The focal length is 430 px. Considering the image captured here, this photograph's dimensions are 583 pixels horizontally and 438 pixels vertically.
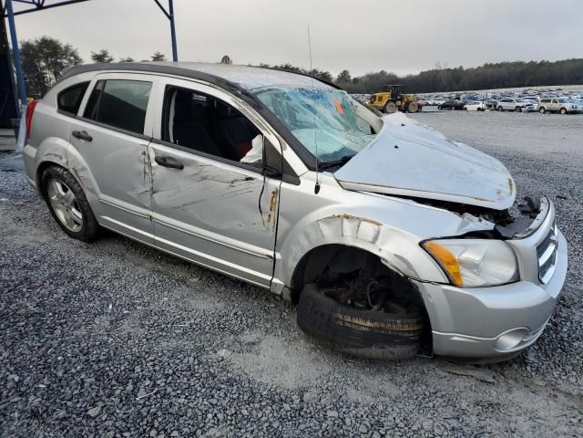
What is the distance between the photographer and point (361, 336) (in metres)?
2.39

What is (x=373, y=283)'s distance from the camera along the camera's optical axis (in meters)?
2.53

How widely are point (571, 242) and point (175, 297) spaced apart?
12.8ft

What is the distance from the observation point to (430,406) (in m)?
2.21

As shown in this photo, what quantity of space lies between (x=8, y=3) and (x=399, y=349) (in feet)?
36.3

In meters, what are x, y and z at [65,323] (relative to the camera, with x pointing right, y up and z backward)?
(-1.48, -0.68, -2.80)

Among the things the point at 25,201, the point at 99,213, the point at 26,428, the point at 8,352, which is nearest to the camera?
the point at 26,428

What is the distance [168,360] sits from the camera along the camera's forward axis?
8.14ft

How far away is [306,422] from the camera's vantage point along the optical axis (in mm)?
2082

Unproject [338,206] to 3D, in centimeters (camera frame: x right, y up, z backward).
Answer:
(26, 7, -241)

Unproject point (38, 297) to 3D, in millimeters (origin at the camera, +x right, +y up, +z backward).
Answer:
(-1836, -566, -3104)

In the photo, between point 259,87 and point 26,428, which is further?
point 259,87

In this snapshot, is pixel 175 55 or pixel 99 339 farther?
pixel 175 55

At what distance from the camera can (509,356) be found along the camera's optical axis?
2357 mm

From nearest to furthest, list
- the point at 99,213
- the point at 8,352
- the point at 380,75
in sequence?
the point at 8,352 < the point at 99,213 < the point at 380,75

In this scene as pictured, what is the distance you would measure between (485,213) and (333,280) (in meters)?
1.01

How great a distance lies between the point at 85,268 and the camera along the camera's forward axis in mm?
3574

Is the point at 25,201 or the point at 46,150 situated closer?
the point at 46,150

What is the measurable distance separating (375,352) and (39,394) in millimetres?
1775

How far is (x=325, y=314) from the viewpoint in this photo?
248cm

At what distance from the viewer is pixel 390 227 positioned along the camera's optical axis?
2.25m

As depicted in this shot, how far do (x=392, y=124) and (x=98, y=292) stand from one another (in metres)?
2.65

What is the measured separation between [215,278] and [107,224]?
107 cm
